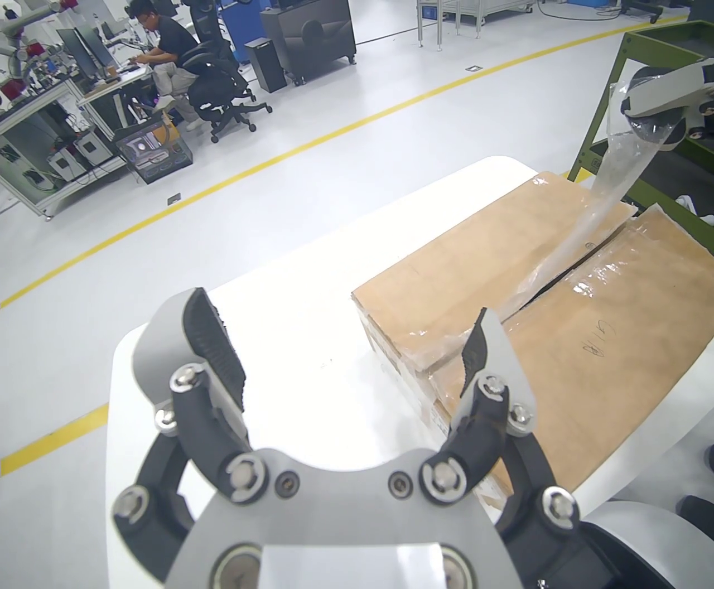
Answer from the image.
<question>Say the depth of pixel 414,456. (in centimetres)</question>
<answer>6.4 centimetres</answer>
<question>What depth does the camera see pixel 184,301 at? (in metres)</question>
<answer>0.098 metres</answer>
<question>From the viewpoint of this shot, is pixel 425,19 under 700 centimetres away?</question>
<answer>yes</answer>
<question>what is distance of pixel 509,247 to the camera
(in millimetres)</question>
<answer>288 millimetres</answer>
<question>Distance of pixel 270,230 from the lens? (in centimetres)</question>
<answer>165.5 centimetres</answer>
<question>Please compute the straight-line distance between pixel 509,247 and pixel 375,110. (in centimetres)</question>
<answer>250.5 centimetres</answer>
